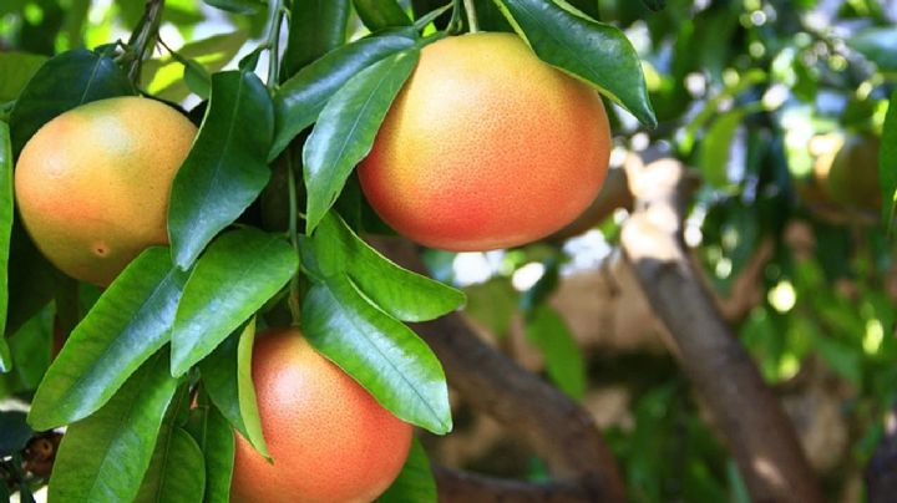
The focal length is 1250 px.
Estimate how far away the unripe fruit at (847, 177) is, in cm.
122.9
